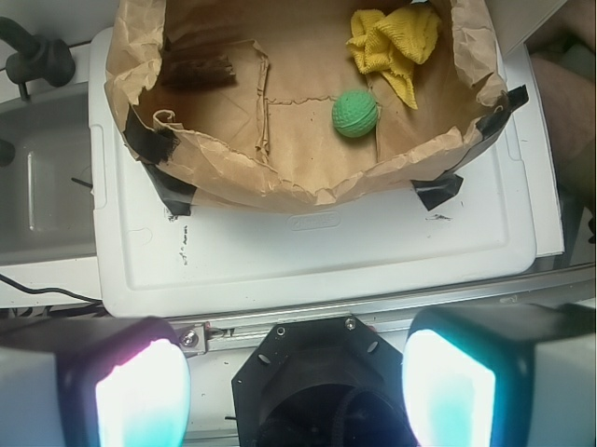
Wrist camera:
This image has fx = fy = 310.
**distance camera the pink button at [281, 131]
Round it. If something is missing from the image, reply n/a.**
n/a

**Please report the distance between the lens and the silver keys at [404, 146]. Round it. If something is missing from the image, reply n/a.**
n/a

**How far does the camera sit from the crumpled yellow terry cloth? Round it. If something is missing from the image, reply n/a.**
25 centimeters

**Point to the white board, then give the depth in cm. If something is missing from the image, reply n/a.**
[327, 252], 28 centimeters

